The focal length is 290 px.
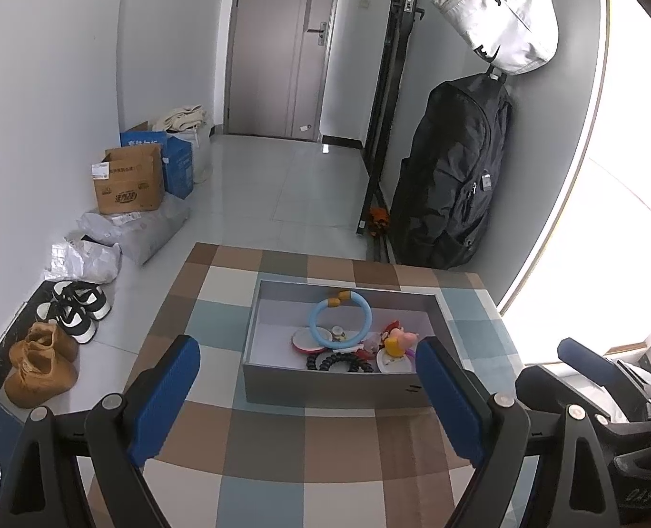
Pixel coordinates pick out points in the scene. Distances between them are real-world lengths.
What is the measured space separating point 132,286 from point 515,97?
1182mm

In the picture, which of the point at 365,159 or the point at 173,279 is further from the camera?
the point at 365,159

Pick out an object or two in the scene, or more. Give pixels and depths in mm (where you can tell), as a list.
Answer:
- light blue ring (340, 319)
- black beaded bracelet (340, 362)
- cardboard carton (128, 181): 868 mm
- checked tabletop (345, 452): 206 mm
- grey box (335, 386): 212 mm

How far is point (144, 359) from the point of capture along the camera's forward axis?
0.770ft

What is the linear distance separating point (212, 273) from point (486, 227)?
0.547m

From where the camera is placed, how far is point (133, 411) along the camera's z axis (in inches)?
2.33

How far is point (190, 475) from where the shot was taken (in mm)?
163

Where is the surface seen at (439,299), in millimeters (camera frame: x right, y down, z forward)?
(158, 49, 381)

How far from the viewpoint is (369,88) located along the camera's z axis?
2111 millimetres

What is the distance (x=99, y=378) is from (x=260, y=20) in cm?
255.5

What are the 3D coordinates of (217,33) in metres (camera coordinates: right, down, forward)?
(-0.829, -1.855, 1.693)

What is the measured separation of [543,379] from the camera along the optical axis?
3.62 inches

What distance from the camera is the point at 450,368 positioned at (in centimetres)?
8.7

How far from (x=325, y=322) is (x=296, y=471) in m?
0.157

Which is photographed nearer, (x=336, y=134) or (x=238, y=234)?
(x=238, y=234)

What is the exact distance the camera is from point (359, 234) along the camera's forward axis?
1.287 metres

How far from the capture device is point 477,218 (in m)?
0.540

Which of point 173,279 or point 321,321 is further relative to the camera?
point 173,279
